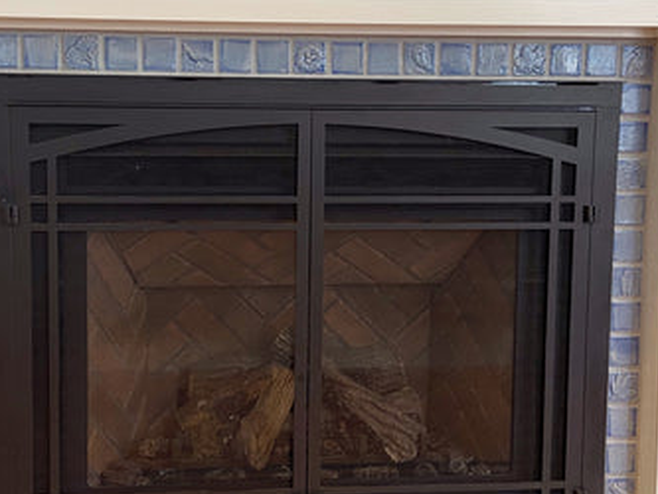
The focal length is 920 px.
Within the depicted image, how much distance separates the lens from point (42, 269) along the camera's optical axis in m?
1.68

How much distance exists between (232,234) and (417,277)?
1.24 ft

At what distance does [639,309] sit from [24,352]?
1179mm

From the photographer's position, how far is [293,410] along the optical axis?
1.80 metres

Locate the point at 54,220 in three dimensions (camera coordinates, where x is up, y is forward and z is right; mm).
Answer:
(49, 1664, -503)

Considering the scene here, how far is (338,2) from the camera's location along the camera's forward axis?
1585 mm

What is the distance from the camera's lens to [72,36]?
160 centimetres

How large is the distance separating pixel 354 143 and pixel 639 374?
73 cm

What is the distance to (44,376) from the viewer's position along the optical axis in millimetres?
1720

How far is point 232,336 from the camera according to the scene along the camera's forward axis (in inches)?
70.9

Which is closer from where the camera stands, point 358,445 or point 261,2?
point 261,2

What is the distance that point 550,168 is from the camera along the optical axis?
1758 millimetres

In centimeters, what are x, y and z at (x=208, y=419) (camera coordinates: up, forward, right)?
(-34, 183, -24)

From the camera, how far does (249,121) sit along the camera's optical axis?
1.67m

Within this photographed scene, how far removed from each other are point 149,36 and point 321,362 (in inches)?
27.3

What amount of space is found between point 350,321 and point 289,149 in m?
0.37

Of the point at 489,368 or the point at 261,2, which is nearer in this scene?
the point at 261,2

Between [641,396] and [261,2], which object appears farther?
[641,396]

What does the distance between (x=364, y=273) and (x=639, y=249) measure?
54 cm

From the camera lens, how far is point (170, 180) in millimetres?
1686

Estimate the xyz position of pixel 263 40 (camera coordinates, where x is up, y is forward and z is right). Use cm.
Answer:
(38, 165, -12)
